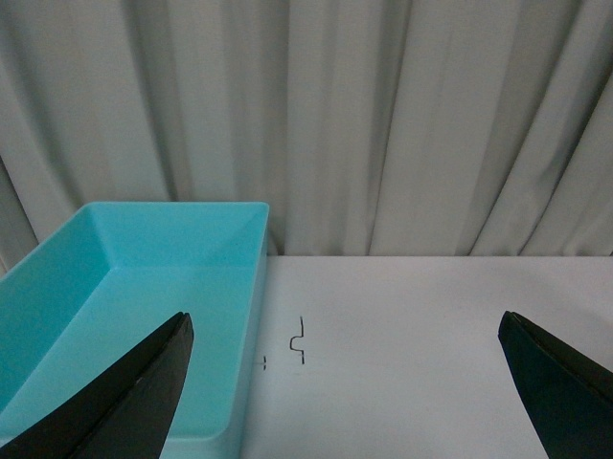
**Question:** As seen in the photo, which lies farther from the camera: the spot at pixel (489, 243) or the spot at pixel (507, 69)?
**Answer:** Probably the spot at pixel (489, 243).

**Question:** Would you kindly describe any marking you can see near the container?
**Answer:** There is a small, dark, squiggly line with a few short dashes near it.

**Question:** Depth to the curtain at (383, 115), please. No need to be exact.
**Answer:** 46 cm.

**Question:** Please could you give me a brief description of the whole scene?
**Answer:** An open teal bin, which looks empty, sits on the left of a pale tabletop that is otherwise mostly bare. Grey curtains hang behind it, and two dark gripper fingers reach in from the lower left and right.

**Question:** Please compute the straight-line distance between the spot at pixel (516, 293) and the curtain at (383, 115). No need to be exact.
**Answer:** I'd say 30 cm.

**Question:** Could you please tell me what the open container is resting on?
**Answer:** A pale, flat tabletop

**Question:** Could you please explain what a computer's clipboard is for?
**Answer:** It temporarily holds text or other data that you have copied or cut so that you can paste it somewhere else.

